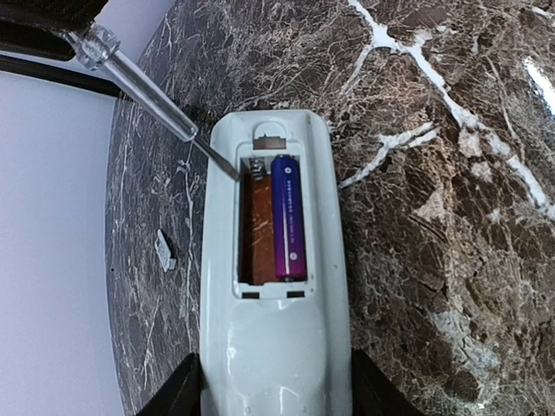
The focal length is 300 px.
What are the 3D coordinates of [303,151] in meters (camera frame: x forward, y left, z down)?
(0.107, -0.012, -0.021)

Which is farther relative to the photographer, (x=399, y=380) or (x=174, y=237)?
(x=174, y=237)

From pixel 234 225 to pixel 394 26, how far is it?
0.147 metres

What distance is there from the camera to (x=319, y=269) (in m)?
0.090

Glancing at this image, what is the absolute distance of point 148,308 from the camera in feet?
1.112

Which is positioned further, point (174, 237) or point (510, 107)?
point (174, 237)

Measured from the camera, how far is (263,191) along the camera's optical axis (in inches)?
4.09

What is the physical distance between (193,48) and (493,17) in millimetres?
336

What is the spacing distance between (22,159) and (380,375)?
729 mm

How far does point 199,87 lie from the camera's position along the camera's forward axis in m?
0.300

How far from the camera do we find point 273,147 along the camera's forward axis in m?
0.107

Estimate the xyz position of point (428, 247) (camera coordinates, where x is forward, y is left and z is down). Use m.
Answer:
(0.121, -0.072, 0.017)

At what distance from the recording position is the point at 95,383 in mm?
447

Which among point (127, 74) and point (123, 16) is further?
point (123, 16)

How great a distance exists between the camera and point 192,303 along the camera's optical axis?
26.0 cm

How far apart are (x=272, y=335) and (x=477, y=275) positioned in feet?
0.295

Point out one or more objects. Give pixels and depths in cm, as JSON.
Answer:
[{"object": "remote control", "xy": [276, 347], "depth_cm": 8.0}]

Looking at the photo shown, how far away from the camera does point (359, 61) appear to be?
15.7 centimetres
